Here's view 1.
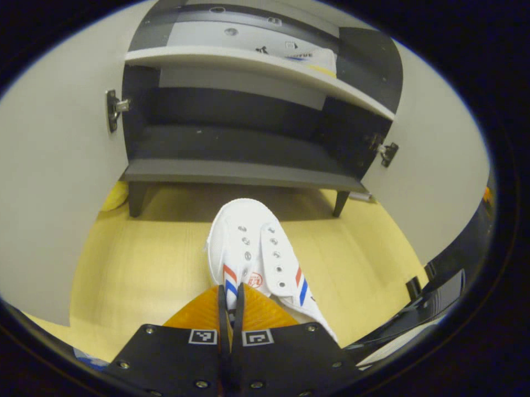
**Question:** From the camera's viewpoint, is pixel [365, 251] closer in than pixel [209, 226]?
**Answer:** No.

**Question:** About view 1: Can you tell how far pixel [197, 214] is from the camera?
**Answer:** 23.6 cm.

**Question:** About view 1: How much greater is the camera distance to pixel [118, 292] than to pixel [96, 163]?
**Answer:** 2.4 cm.

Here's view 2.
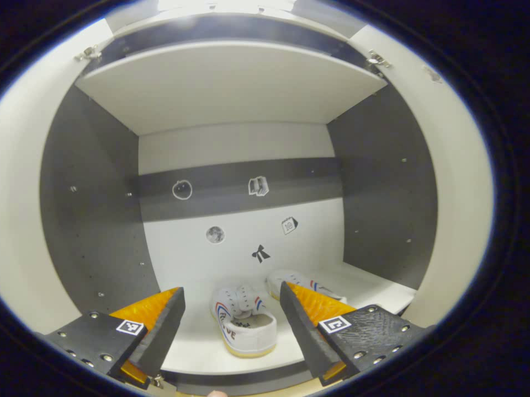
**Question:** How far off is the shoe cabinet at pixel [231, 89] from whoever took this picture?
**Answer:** 26.2 cm.

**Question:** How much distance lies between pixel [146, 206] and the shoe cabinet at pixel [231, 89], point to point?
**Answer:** 34.7 cm.

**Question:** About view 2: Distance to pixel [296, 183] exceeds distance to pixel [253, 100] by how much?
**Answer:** 13.3 cm.

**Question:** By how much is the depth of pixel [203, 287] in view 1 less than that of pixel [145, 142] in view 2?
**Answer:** 18.7 cm.

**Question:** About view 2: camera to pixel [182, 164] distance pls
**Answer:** 37.2 cm.

